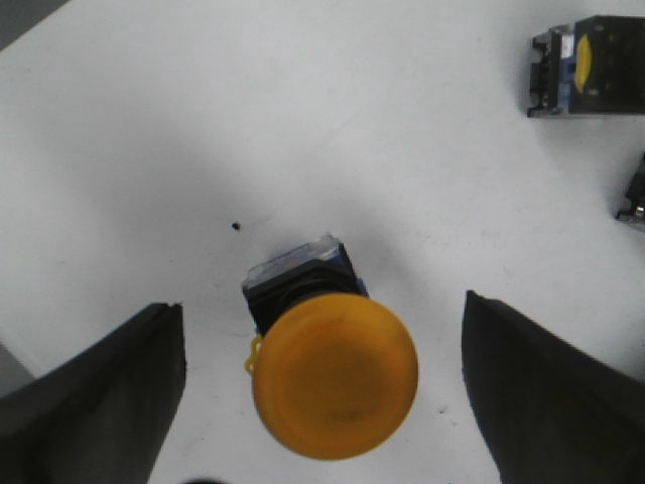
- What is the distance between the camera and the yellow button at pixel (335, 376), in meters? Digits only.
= 0.110
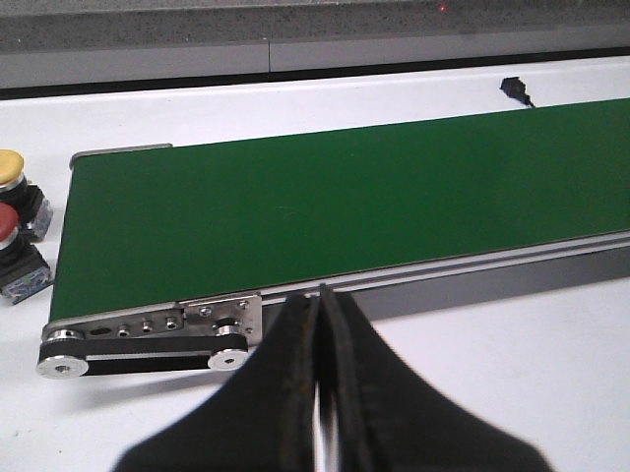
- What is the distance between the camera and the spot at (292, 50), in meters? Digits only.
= 0.562
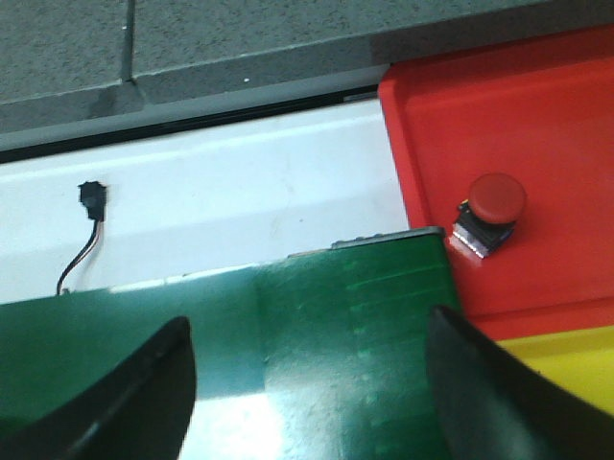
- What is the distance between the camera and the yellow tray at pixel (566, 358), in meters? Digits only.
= 0.344
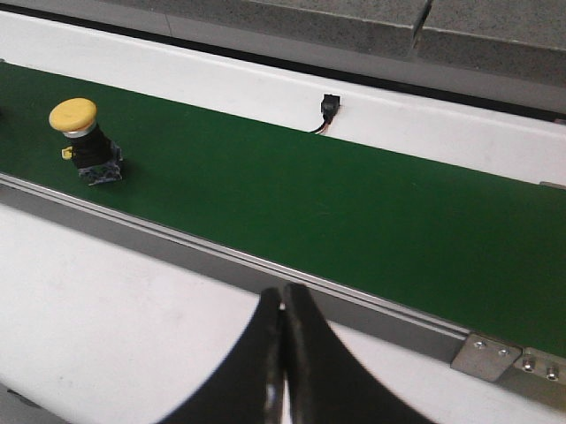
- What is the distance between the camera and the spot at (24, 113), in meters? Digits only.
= 0.483
